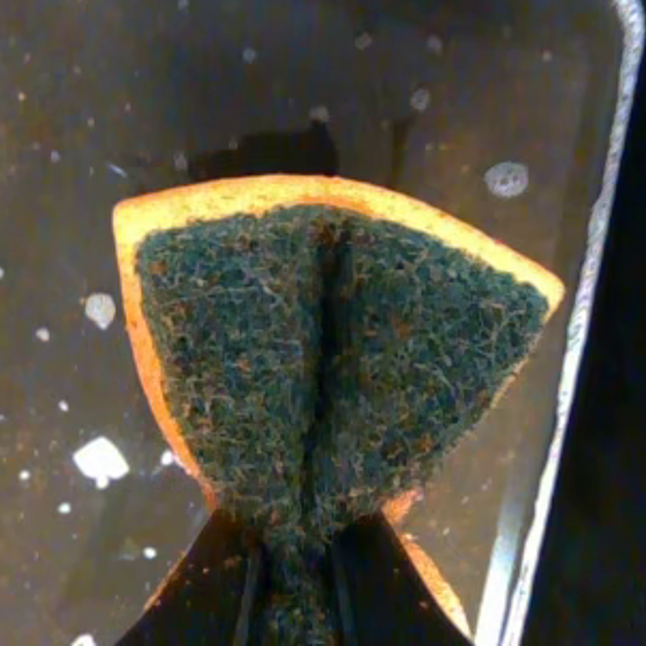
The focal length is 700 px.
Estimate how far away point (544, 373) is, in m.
0.15
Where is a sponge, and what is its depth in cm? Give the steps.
Position in the image: (339, 315)
Endpoints: (119, 257), (431, 474)
Size in the image = √((431 - 119)² + (474 - 257)²) = 380 px
True size ≈ 4.6 cm
Distance from the camera = focal length · true size / size in the image = 700 · 4.6 / 380 = 8.5 cm
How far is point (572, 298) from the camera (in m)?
0.15
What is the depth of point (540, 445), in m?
0.15
